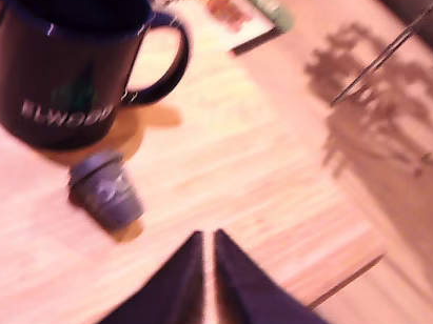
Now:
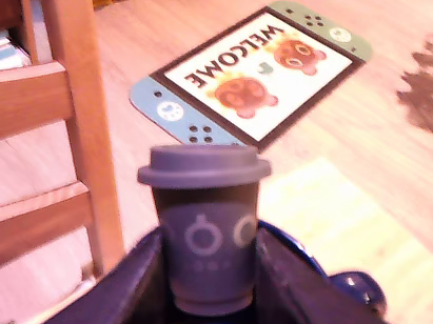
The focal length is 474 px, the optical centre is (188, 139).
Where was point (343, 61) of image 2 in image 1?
[265, 26]
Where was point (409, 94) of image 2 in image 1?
[314, 67]
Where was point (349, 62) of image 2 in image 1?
[269, 28]
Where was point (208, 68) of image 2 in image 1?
out of view
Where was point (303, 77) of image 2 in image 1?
[227, 31]
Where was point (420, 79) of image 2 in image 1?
[328, 57]
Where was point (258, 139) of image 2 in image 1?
hidden
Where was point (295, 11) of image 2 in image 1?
out of view
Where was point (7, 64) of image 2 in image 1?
out of view
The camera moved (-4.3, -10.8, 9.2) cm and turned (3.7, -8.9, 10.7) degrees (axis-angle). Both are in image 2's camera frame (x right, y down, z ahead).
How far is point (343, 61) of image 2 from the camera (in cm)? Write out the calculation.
Same point in image 1: (265, 26)
Lens distortion: small
Corrected for the turn = (265, 26) rotated by (-3.7, 8.9, -10.7) degrees = (321, 35)
Shift in y = 35 − 61 = -26 px
Pixels from centre = 35 − 139 = -104 px
Depth = (focal length × move down − pixels from centre × move ahead) ÷ shift = (474 × (-10.8) − (-104) × 9.2) ÷ (-26) = (-5119.2 − (-956.8)) ÷ (-26) = -4162.4 ÷ (-26) = 160.1 cm
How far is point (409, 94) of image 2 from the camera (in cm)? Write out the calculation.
Same point in image 1: (314, 67)
Lens distortion: small
Corrected for the turn = (314, 67) rotated by (-3.7, 8.9, -10.7) degrees = (381, 65)
Shift in y = 65 − 94 = -29 px
Pixels from centre = 65 − 139 = -74 px
Depth = (focal length × move down − pixels from centre × move ahead) ÷ shift = (474 × (-10.8) − (-74) × 9.2) ÷ (-29) = (-5119.2 − (-680.8)) ÷ (-29) = -4438.4 ÷ (-29) = 153.0 cm
